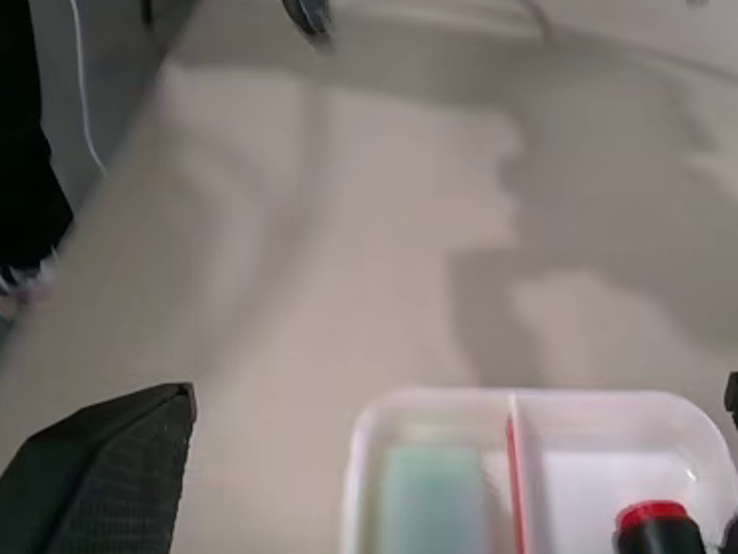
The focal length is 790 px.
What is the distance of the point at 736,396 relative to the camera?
99mm

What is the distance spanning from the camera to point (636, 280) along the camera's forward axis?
22.3 centimetres

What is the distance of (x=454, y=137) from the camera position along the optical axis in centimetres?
27.5

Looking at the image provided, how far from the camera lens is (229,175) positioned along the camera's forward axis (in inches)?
10.45

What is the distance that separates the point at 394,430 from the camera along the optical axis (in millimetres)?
188

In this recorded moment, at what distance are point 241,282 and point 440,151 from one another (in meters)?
0.085

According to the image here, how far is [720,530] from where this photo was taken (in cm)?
16.6

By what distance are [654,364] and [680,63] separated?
0.155 meters

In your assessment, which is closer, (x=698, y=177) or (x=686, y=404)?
(x=686, y=404)

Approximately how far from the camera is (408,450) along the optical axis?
0.184m

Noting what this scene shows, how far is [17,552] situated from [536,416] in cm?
14.3

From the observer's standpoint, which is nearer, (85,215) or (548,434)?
(548,434)

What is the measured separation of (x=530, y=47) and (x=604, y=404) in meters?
0.178

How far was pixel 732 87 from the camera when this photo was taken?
0.294m

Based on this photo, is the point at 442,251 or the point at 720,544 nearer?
the point at 720,544

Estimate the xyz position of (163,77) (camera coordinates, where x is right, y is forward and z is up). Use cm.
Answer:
(-7.8, 31.0, 7.5)

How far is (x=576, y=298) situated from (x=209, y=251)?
0.108 m

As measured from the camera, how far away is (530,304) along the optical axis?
0.218m

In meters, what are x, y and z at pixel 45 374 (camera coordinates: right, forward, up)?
(-0.085, 0.209, -0.026)

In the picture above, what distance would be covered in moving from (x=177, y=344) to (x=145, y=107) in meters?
0.118

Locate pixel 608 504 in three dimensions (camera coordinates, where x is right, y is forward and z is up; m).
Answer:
(0.054, 0.174, -0.052)
